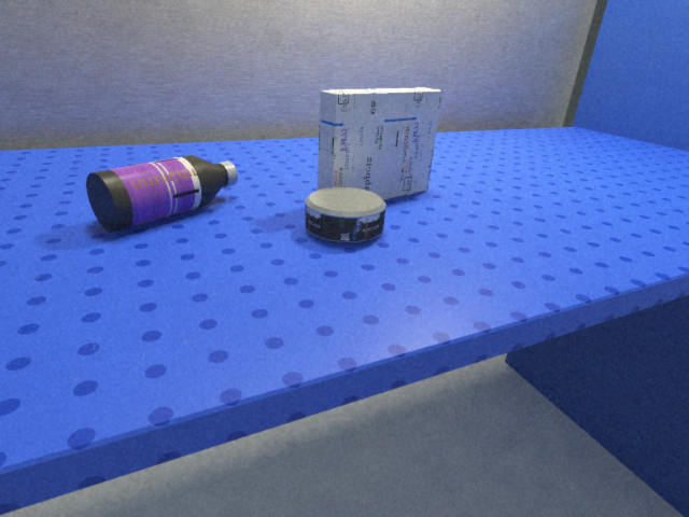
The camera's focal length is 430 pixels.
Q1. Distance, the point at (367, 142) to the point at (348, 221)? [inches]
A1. ~5.3 inches

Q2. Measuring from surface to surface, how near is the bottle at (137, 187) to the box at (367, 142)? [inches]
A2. ~3.8 inches

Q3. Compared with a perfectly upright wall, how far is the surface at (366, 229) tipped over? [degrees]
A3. ~0°

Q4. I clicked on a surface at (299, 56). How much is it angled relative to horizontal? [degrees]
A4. ~90°

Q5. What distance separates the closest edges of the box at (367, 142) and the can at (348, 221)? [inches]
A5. ~0.5 inches

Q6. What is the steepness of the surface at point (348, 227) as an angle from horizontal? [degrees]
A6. ~90°

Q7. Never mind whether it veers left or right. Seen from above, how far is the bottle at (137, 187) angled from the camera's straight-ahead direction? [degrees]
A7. ~37°

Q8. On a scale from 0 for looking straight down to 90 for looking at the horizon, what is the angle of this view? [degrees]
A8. ~63°

